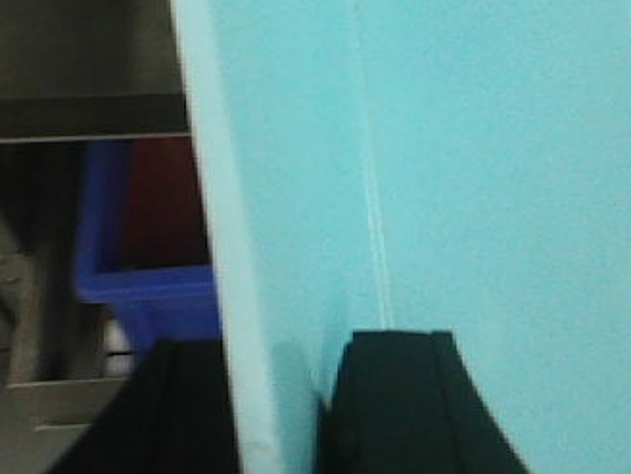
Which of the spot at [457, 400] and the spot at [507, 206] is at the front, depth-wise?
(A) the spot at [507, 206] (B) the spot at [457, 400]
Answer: B
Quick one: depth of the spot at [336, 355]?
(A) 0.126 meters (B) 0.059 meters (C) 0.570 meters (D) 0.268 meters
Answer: A
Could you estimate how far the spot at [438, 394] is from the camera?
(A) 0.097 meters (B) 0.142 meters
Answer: A
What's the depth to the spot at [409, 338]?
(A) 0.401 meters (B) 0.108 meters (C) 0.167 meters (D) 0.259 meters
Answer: B
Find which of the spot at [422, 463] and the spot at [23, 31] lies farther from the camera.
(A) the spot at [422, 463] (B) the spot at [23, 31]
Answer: B
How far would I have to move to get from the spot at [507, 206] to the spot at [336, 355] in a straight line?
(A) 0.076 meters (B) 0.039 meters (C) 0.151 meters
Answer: A
